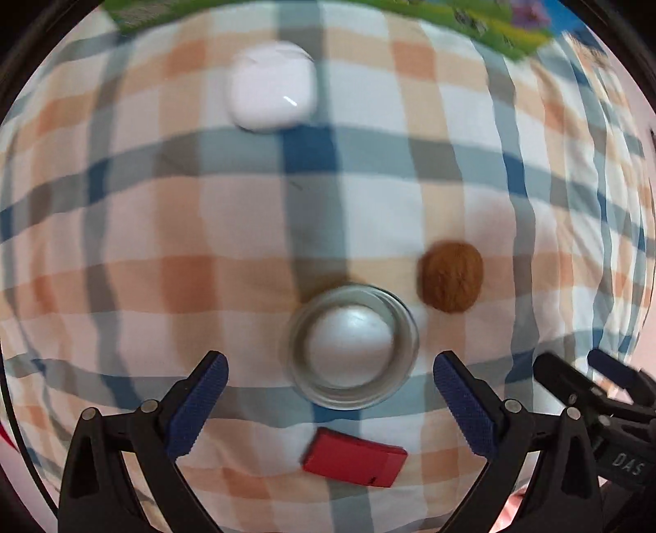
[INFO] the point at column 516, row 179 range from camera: 12.6 cm.
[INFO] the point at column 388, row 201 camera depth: 11.7 cm.
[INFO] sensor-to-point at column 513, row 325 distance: 13.7 cm.
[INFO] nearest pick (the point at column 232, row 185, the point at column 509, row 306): The point at column 232, row 185.
